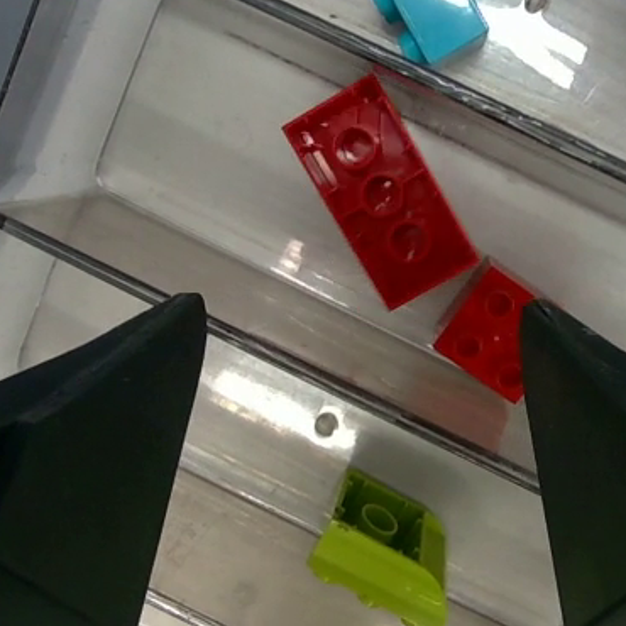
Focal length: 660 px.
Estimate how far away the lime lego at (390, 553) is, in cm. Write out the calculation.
Physical size ~ 4.2 cm
Edge pixels: (331, 521), (445, 583)
Size in the image = sqrt((445 - 331)**2 + (583 - 521)**2) = 130 px
Distance from the camera = focal length * physical size / size in the image = 660 * 4.2 / 130 = 21.3 cm
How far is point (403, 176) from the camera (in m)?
0.195
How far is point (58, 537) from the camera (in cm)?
8.4
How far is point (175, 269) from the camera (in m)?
0.230
